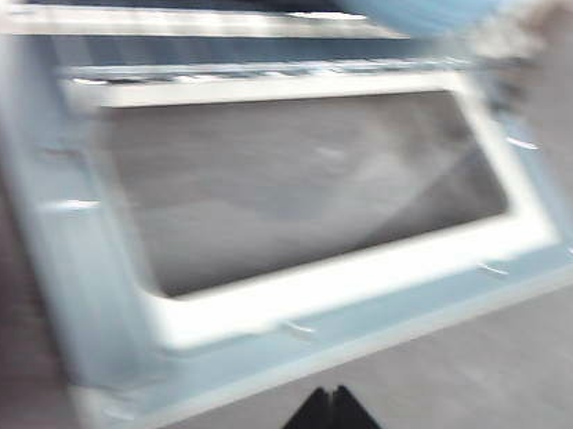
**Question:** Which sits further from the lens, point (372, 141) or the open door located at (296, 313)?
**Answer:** point (372, 141)

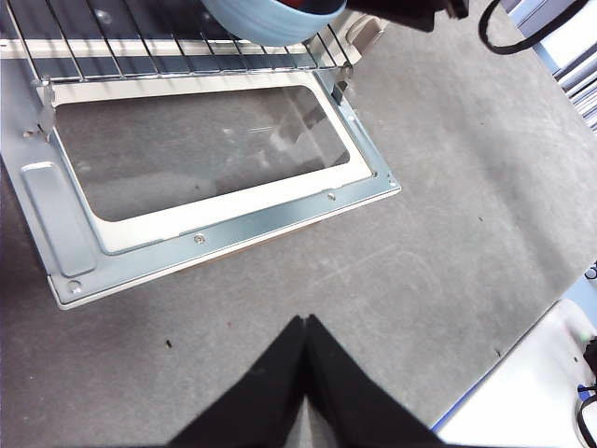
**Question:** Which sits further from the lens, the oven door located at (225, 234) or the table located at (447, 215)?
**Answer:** table

